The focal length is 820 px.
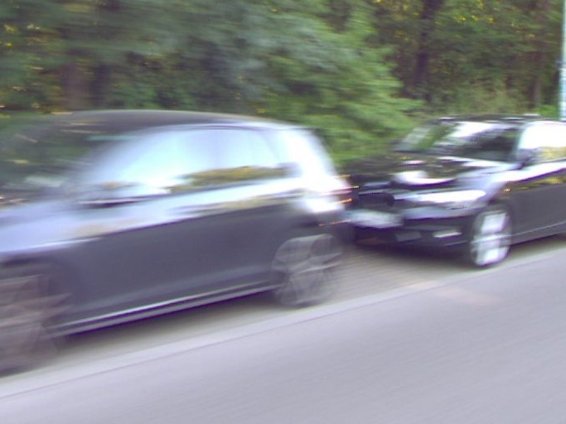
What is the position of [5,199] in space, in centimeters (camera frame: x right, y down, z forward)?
(-165, -6, 474)

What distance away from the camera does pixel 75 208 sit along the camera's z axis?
485 cm

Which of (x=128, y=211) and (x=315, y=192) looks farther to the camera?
(x=315, y=192)

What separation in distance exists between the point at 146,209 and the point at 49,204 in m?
0.70

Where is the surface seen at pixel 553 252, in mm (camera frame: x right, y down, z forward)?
(2808, 367, 9425)

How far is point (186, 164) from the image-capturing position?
5.75 meters

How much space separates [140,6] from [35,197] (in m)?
7.44

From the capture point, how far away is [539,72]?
24.2 m

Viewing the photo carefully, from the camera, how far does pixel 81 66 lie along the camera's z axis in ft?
41.3

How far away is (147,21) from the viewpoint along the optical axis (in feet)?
34.3

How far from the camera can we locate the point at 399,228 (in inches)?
334

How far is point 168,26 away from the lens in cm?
1105

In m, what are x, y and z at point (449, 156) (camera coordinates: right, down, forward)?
(1.70, -0.58, 8.96)

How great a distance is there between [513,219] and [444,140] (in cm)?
196

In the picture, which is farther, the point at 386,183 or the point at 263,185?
the point at 386,183

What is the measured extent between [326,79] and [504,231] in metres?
6.67

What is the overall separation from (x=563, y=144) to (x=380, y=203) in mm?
3416

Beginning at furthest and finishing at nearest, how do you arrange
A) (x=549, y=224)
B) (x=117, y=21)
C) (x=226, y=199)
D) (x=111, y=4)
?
(x=111, y=4) > (x=117, y=21) > (x=549, y=224) > (x=226, y=199)

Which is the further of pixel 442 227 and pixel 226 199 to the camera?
pixel 442 227

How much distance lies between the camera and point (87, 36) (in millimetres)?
10752

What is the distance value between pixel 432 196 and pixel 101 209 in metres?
4.05

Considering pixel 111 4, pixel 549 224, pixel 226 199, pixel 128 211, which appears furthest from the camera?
pixel 111 4

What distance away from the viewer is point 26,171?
5.17 meters
